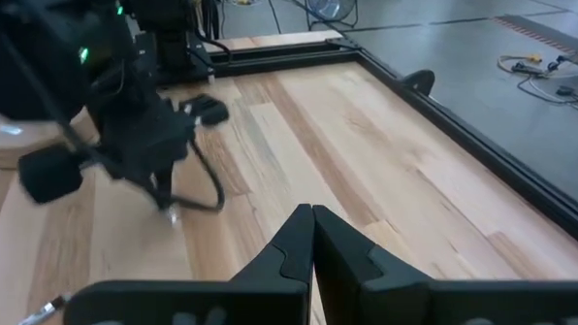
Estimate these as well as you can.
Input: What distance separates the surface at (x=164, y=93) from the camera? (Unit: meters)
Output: I'd say 0.52 meters.
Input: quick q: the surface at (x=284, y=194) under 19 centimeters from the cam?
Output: No.
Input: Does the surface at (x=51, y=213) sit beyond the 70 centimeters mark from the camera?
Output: No.
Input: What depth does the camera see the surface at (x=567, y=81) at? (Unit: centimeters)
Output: It's roughly 263 centimeters from the lens.
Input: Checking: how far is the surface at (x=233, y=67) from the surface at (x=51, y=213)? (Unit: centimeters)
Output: 37 centimeters
